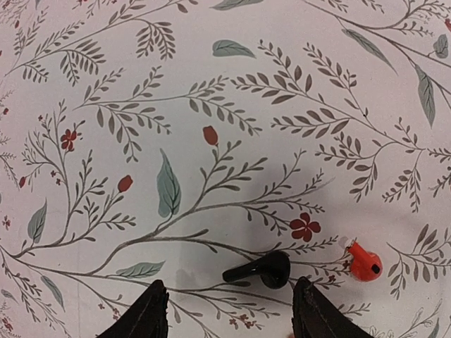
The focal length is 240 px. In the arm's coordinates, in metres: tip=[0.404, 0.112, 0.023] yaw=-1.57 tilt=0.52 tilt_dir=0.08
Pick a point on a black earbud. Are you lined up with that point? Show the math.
Black earbud: at (271, 267)
Going straight down, the gripper lands at: (231, 278)
Gap right in the picture ≈ 0.019 m
Gap up in the picture ≈ 0.007 m
Picture right, in the arm's axes = (cos(yaw), sin(yaw)) = (cos(-1.57), sin(-1.57)) = (0.001, -1.000)
Picture up, in the arm's axes = (-sin(yaw), cos(yaw)) = (1.000, 0.001)
Move = gap right × picture right + gap up × picture up = 0.019 × (0.001, -1.000) + 0.007 × (1.000, 0.001) = (0.007, -0.019) m
Goal = tip + move = (0.404, 0.112) + (0.007, -0.019) = (0.411, 0.093) m
Distance to move = √(0.007² + (-0.019)²) = 0.02025 m
Lined up (within 0.02 m)? 0.02025 ≥ 0.02, so no
